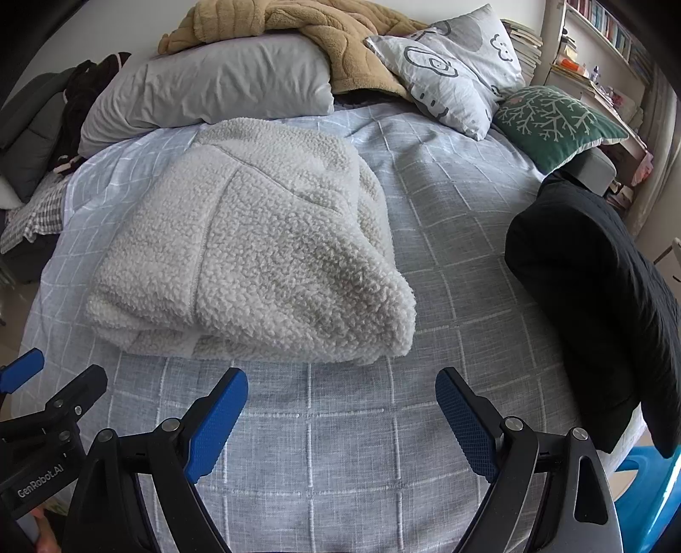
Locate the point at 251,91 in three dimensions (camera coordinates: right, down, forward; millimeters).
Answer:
(-182, -417, 382)

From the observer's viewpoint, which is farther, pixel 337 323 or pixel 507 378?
pixel 507 378

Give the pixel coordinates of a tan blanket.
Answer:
[331,39]

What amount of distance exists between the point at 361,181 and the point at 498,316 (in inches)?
7.94

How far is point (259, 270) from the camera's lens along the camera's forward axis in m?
0.156

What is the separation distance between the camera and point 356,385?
21.3cm

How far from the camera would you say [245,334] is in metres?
0.145

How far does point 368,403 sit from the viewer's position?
0.204 m

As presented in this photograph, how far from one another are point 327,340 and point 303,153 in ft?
0.649

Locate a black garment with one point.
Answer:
(595, 298)

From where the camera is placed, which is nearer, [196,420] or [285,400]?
[196,420]

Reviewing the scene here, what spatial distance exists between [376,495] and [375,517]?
2.1 centimetres

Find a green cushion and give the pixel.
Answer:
(553, 119)

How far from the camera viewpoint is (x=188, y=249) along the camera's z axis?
6.09 inches

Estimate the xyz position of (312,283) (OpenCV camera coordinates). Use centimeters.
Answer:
(-1.7, -0.9, 15.2)

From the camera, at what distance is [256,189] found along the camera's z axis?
0.601 ft

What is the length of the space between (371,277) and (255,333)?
7.3 centimetres

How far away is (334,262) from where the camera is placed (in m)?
0.153

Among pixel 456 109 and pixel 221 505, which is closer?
pixel 221 505

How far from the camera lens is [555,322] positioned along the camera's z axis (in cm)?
17.7
